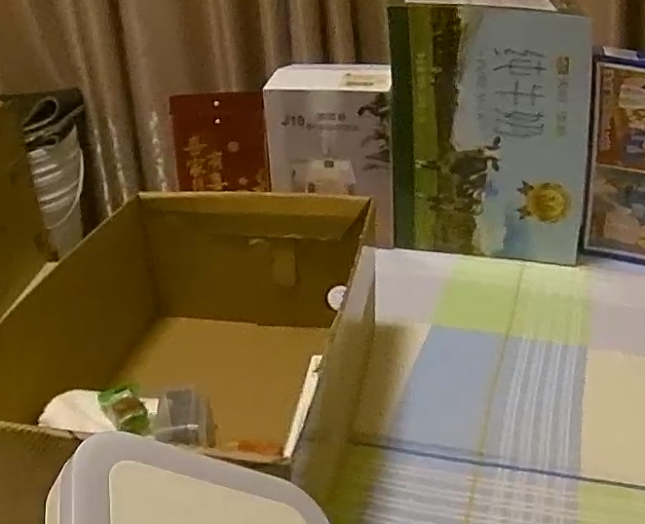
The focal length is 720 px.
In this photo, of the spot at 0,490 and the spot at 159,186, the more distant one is the spot at 159,186.
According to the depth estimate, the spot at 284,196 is 60.9 centimeters from the camera.
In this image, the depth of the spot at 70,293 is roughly 52.4 centimeters.
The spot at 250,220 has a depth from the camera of 62.3 centimeters.
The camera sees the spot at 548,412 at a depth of 54.6 centimeters.
